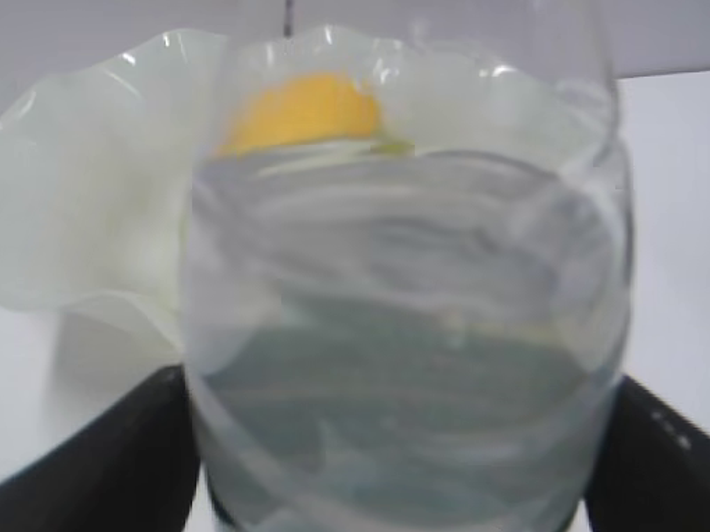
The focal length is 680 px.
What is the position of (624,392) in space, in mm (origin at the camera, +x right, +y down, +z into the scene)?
(41, 19, 105)

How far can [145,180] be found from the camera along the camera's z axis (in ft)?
0.91

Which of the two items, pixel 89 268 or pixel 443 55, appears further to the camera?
pixel 443 55

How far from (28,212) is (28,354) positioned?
0.05 meters

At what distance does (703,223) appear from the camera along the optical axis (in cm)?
27.8

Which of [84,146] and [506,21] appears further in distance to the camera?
[506,21]

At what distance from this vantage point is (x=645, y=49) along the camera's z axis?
0.39 m

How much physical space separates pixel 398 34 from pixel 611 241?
6.31 inches

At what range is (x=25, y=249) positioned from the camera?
0.644 feet

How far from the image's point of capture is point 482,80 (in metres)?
0.36

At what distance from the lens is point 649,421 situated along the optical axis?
96mm

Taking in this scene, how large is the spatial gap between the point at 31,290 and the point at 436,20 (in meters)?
0.25

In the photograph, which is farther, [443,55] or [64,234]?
[443,55]

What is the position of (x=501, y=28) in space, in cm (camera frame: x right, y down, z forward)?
(7.9, -12.8, 36.3)

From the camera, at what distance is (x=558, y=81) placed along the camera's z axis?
1.267ft

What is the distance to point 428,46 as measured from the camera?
1.180 feet

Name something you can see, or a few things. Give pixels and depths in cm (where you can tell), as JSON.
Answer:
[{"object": "plate", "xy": [80, 229], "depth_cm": 23.1}, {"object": "water bottle", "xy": [405, 339]}]
